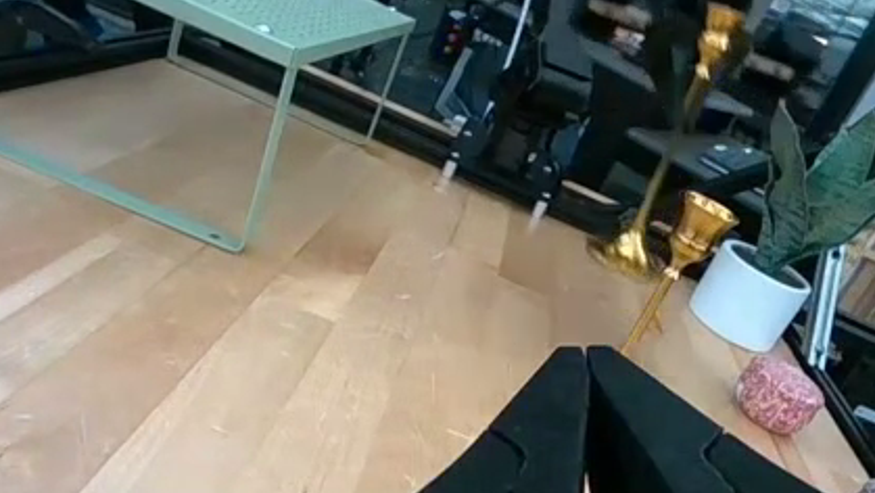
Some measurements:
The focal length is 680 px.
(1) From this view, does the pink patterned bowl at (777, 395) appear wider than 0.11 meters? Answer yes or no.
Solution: No
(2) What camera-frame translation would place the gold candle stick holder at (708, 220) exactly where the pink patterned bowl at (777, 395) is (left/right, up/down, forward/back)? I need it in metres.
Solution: right by 0.064; down by 0.132; forward by 0.039
